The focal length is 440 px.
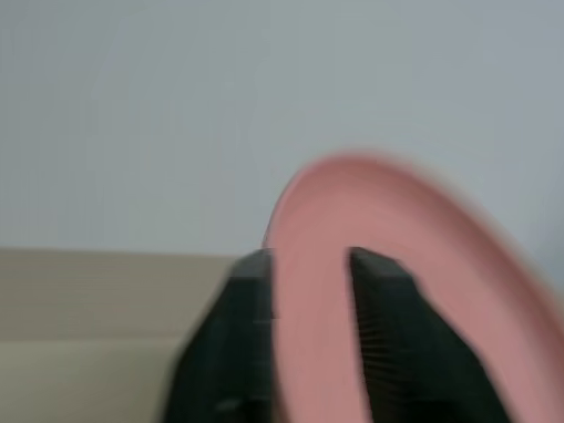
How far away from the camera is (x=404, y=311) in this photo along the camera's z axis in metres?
0.072

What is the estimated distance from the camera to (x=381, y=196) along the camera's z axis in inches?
8.69

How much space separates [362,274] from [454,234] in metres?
0.171

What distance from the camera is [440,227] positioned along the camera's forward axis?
236 mm

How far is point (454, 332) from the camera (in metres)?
0.070

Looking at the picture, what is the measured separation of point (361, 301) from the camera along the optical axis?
83mm

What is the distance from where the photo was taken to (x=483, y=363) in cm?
6.7

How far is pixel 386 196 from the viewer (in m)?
0.222

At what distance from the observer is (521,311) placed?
22.9 cm

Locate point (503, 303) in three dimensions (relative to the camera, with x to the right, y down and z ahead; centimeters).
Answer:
(11.6, 4.9, 23.2)

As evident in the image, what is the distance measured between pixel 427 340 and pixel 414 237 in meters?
0.165

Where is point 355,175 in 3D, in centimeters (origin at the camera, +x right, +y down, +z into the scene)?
(3.5, -1.7, 21.3)

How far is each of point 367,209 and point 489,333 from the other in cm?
9.2

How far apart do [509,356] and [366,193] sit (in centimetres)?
11.1

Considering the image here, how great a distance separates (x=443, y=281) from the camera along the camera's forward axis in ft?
0.739

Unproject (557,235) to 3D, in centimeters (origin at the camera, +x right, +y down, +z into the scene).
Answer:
(53.3, 4.6, 85.6)
